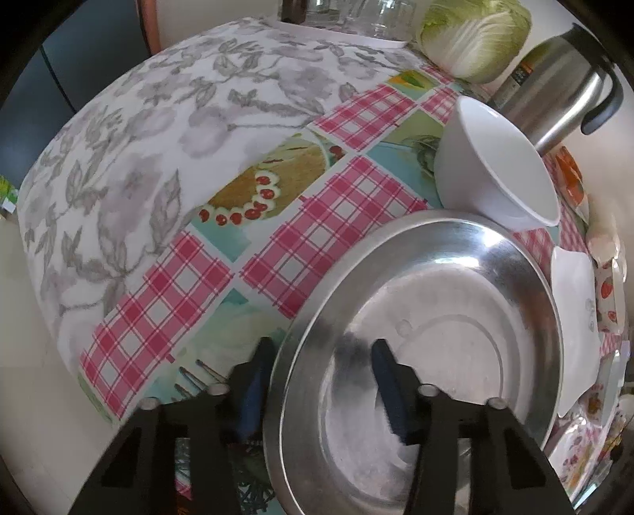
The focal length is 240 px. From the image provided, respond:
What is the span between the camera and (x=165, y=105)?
0.156 meters

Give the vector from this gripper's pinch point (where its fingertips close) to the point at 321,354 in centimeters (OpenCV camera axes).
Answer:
(0.1, 0.3, -1.4)

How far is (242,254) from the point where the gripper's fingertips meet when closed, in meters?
0.067

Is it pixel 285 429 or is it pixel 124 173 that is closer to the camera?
pixel 285 429

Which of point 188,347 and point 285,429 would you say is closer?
point 285,429

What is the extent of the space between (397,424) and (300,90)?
256 millimetres

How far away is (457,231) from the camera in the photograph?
132 mm

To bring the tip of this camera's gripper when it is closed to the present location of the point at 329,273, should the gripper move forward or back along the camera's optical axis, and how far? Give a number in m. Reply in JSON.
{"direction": "back", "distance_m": 0.023}

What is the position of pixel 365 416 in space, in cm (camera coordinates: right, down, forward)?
(2.5, 7.9, 12.2)

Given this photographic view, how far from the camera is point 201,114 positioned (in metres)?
0.157

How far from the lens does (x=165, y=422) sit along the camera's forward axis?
0.193 ft

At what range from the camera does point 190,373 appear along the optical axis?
0.113m

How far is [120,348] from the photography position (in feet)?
0.352

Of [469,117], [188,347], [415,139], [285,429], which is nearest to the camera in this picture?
[285,429]

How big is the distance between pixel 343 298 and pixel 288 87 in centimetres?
20.4

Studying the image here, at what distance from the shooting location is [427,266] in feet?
0.481

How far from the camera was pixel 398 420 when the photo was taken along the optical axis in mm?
72

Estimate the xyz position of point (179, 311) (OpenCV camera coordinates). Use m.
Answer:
(-0.081, 0.019, 0.121)

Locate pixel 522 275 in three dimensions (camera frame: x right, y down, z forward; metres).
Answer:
(0.155, -0.003, 0.140)

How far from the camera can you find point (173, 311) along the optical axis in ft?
0.396

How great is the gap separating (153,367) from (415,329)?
15.8 cm

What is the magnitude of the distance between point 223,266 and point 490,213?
17.3 centimetres

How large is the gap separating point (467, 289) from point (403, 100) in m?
0.203

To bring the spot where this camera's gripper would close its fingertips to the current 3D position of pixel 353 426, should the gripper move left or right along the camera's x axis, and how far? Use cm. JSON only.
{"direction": "right", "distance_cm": 1.9}

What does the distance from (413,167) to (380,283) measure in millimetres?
106

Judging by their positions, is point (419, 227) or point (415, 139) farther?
point (415, 139)

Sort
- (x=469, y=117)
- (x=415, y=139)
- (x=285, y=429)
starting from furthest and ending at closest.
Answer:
(x=415, y=139), (x=469, y=117), (x=285, y=429)
